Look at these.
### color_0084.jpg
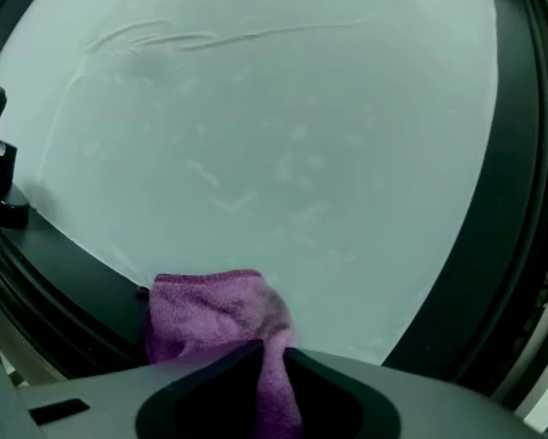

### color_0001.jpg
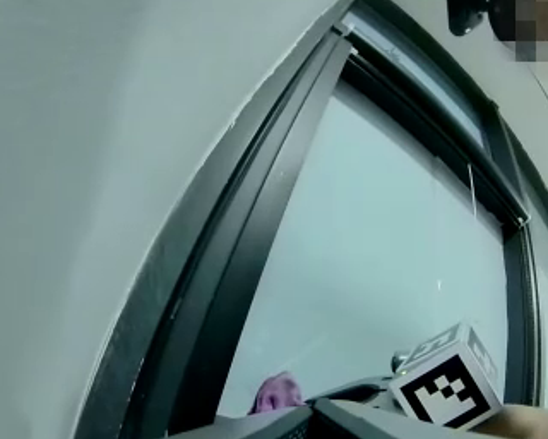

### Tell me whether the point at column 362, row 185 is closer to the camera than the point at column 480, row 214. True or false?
True.

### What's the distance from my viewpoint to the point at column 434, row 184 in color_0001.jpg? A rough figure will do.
61 cm.

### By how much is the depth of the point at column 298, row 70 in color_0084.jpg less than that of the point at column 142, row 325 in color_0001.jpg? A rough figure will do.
5 cm.

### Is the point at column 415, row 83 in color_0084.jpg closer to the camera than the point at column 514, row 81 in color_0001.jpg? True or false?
True.

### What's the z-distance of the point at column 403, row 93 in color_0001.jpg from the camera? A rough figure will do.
58 cm.

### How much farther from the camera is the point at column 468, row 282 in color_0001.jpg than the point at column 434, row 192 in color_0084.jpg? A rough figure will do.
38 cm.

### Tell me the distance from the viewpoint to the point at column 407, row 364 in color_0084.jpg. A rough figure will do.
14 cm.

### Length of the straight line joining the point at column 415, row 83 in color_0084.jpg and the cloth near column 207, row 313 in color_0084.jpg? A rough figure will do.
24 cm.

